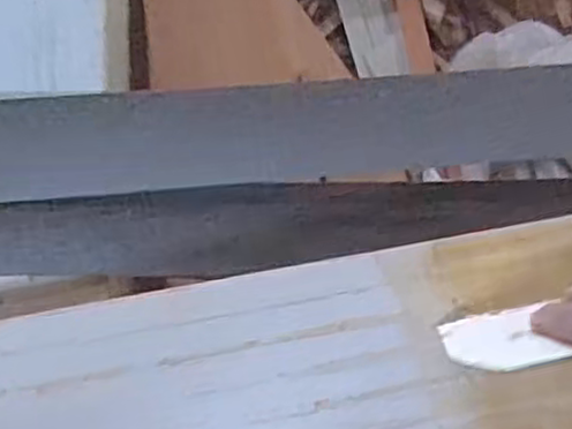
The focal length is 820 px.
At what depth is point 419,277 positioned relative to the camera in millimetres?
530

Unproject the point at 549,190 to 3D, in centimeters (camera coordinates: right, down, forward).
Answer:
(23.5, -2.2, 70.4)

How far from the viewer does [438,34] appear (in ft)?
5.22

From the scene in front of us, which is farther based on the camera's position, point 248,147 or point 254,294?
point 248,147

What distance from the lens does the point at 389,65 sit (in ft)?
5.22

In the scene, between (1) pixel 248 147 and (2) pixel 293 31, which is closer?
(1) pixel 248 147

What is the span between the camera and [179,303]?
55.2cm

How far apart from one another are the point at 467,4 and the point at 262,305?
1.21 m

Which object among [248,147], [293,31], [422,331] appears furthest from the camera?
[293,31]

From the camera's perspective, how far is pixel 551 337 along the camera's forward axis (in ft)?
1.38

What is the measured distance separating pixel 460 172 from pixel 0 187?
0.37m

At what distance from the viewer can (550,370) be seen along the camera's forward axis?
48.4 centimetres

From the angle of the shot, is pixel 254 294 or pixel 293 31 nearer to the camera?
pixel 254 294

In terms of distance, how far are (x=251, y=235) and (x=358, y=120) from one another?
0.14m

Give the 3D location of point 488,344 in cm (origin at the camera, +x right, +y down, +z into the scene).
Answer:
(11.4, 7.3, 44.3)

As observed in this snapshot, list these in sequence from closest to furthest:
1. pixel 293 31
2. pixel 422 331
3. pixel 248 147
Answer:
pixel 422 331
pixel 248 147
pixel 293 31

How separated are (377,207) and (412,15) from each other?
0.99 m

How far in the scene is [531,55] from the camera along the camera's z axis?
1397mm

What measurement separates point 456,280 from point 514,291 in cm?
4.0

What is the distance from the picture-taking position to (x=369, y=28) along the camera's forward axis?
162.5 centimetres

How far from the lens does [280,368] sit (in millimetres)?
524

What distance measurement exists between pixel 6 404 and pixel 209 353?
0.428ft

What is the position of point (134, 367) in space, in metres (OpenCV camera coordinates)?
(-0.094, 0.099, 0.545)
